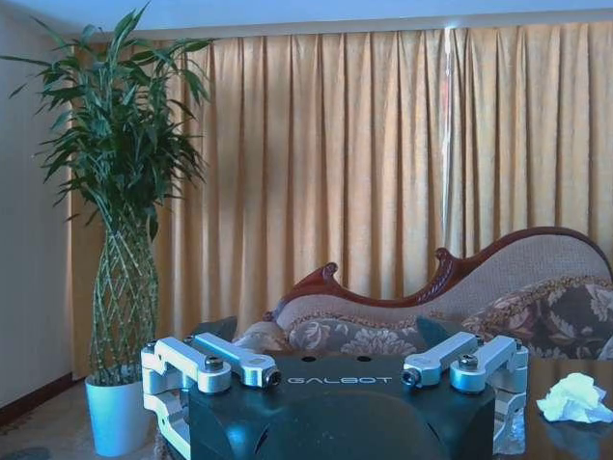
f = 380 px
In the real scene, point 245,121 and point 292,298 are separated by 127 centimeters, point to point.
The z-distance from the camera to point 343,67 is 248 centimeters.
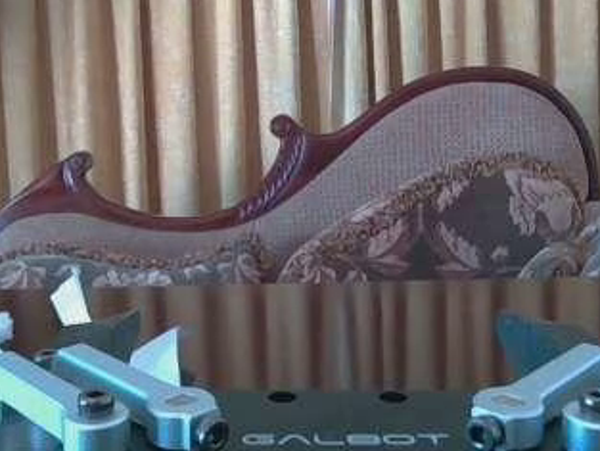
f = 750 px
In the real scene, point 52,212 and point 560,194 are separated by 129 centimeters, point to point.
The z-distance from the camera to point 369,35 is 246 centimeters.
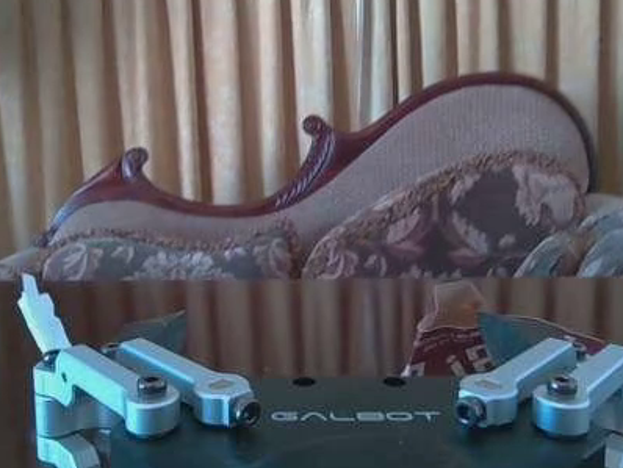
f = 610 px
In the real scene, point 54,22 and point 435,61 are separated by 151 centimeters, point to point.
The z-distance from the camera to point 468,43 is 227 centimeters.
